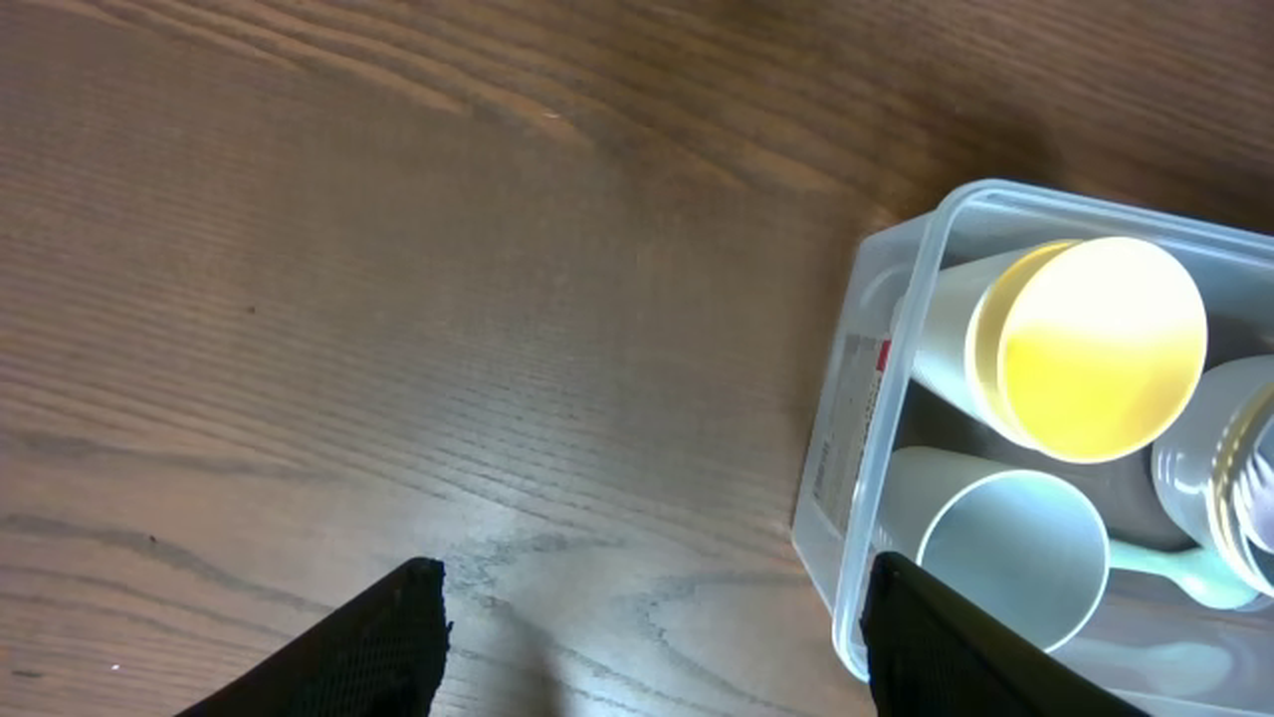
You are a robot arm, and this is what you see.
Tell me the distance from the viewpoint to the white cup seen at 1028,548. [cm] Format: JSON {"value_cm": 27.2}
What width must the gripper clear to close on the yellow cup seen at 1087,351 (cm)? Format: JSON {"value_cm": 7.9}
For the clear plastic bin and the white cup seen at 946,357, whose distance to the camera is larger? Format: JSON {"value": "clear plastic bin"}
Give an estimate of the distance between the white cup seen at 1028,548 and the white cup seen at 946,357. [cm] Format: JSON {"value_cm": 9.6}
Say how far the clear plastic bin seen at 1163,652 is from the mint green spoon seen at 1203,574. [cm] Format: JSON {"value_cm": 5.3}
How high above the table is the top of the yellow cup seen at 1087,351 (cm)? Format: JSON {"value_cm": 10.8}
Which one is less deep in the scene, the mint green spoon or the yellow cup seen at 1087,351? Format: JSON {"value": "yellow cup"}
